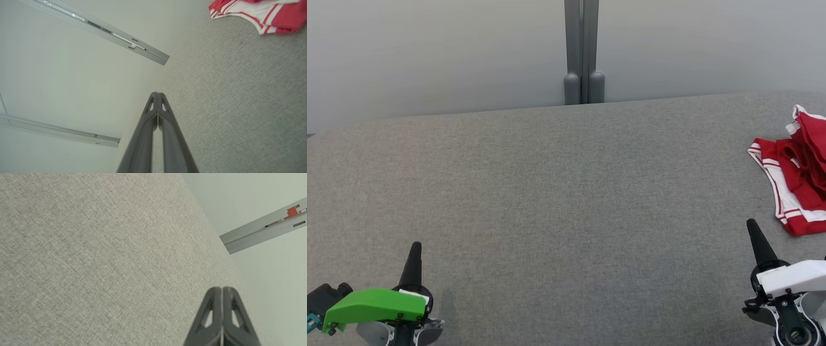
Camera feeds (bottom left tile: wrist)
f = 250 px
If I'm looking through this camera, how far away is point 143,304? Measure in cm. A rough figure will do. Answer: roughly 23 cm
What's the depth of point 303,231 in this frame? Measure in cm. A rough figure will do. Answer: roughly 67 cm
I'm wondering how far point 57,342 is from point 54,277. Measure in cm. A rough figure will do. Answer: roughly 4 cm
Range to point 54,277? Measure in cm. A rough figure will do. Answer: roughly 18 cm
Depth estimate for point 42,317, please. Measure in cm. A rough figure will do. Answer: roughly 17 cm
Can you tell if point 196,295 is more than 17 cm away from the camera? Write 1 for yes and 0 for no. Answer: 1
